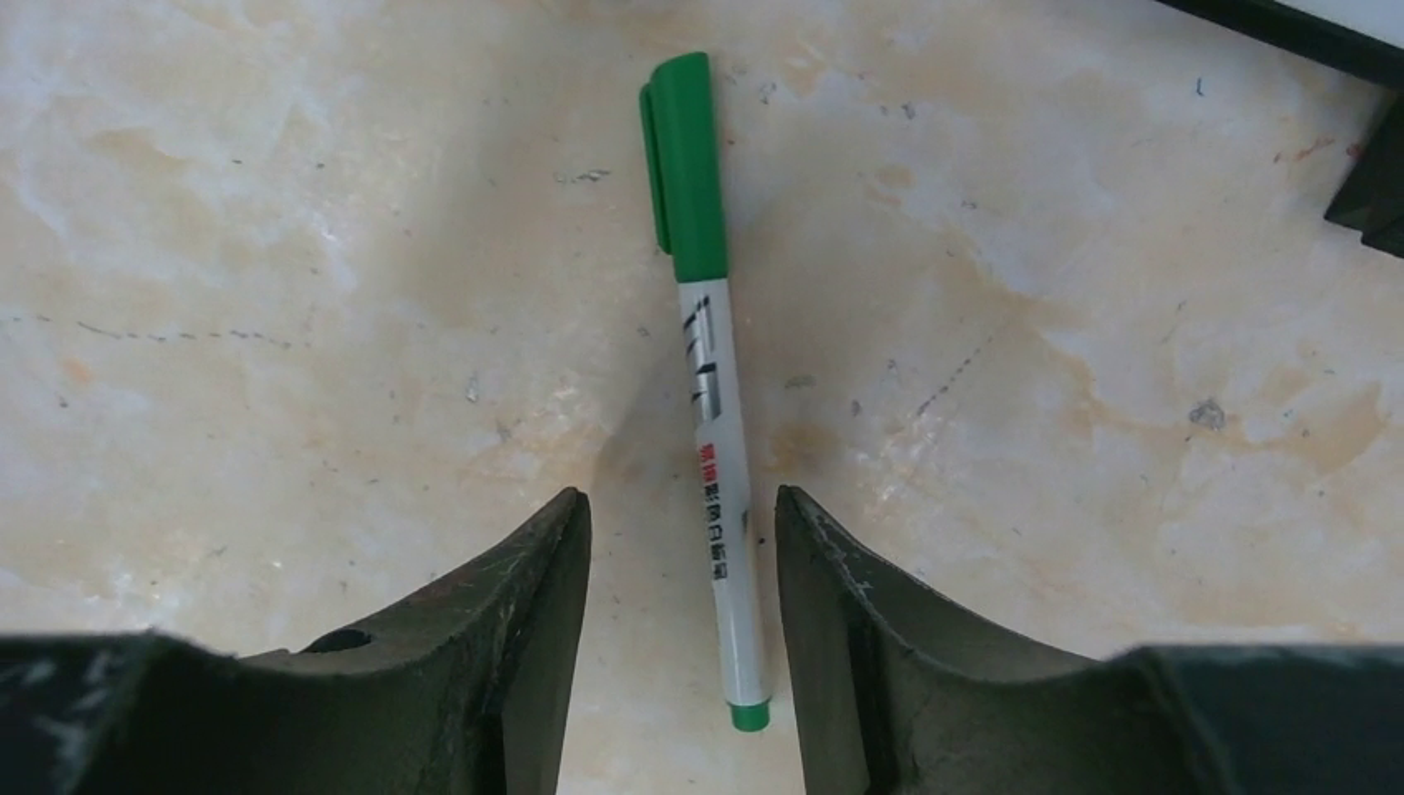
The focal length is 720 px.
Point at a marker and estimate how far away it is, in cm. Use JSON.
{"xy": [674, 98], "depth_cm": 13.5}
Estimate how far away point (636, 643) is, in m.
0.17
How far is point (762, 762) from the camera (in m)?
0.17
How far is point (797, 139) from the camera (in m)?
0.14
